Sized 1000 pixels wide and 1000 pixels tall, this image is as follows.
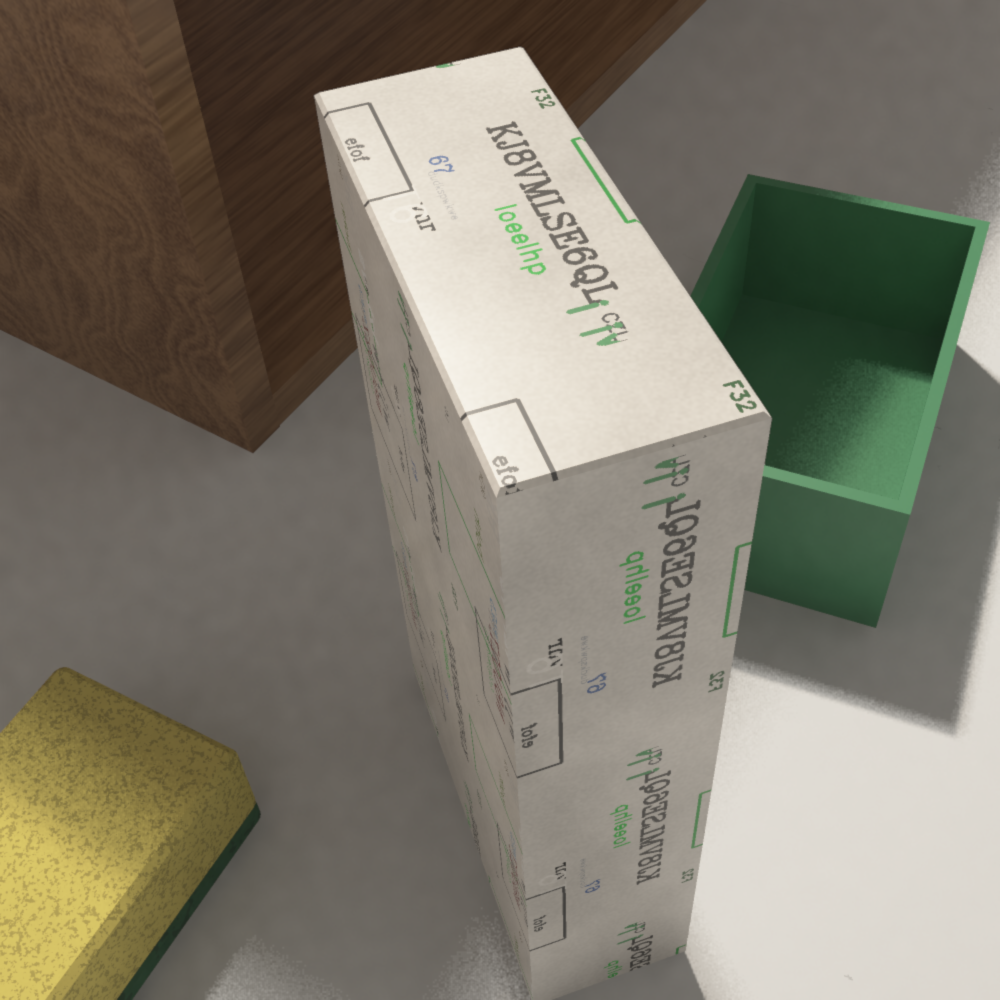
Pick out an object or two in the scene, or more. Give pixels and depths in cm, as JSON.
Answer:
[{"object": "box", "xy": [548, 499], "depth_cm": 16.5}]

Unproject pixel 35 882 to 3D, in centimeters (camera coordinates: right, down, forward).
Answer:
(-10.2, 8.4, 28.8)

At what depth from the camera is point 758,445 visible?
0.562ft

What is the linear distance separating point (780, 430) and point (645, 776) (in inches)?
7.74

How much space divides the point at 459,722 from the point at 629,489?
0.403 ft

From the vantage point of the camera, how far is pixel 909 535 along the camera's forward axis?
1.244ft

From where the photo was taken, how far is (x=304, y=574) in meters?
0.380

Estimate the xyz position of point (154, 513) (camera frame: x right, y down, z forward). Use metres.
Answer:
(-0.105, 0.004, 0.398)

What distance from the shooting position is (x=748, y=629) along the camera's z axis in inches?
14.19

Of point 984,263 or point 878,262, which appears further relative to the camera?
point 984,263

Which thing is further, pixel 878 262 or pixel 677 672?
pixel 878 262

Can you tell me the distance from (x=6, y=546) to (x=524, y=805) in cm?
23.0

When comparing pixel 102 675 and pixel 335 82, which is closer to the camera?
pixel 102 675

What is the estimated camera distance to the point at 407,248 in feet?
0.630

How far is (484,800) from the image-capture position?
0.899 ft

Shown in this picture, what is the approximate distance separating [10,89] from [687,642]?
0.252 m

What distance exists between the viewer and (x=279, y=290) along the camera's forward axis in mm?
441

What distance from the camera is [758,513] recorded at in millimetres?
343
